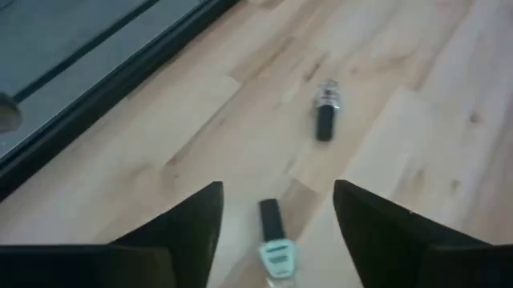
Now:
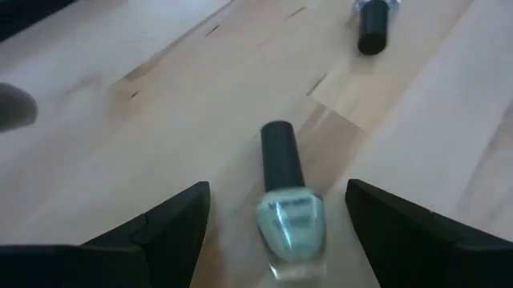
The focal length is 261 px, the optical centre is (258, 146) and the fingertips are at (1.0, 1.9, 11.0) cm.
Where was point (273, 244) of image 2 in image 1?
[270, 272]
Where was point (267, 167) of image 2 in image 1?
[264, 227]
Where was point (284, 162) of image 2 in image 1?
[273, 224]
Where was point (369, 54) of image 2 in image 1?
[324, 140]
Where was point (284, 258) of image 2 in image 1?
[275, 277]
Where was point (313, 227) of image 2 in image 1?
[289, 260]
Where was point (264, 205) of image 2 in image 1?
[263, 249]
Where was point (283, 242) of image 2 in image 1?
[274, 269]
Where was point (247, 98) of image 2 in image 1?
[248, 176]
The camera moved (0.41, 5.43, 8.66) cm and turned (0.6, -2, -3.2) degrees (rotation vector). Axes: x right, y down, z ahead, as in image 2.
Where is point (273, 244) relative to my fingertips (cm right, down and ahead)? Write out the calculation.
Match in image 1: (270, 272)
Lens distortion: small, but there's too little parallax to triangulate reliably
Estimated depth ≈ 9.5 cm
Right of the camera = (x − centre x) × depth / focal length = (273 − 258) × 9.5 / 261 = 0.5 cm
Down from the camera = (y − centre y) × depth / focal length = (244 − 146) × 9.5 / 261 = 3.6 cm
From the fingertips = (right, down, depth) − fingertips = (0.5, 3.6, 9.5) − (1.0, 1.9, 11.0) = (-0.5, 1.7, -1.5) cm
Between the fingers? maybe
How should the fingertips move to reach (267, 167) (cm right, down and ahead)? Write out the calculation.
Match in image 1: (264, 227)
Lens distortion: small
Corrected for the turn = (264, 227) rotated by (-0.6, 2, 3.2) degrees = (269, 231)
Shift in y = 231 − 167 = 64 px
Pixels from centre = 231 − 146 = 85 px
Depth = (focal length × move down − pixels from centre × move ahead) / shift = (261 × 5.43 − 85 × 8.66) / 64 = (1417.23 − 736.1) / 64 = 681.13 / 64 = 10.6 cm
Right of the camera = (x − centre x) × depth / focal length = (267 − 258) × 10.6 / 261 = 0.4 cm
Down from the camera = (y − centre y) × depth / focal length = (167 − 146) × 10.6 / 261 = 0.9 cm
From the fingertips = (right, down, depth) − fingertips = (0.4, 0.9, 10.6) − (1.0, 1.9, 11.0) = (-0.6, -1.0, -0.4) cm
Between the fingers? maybe
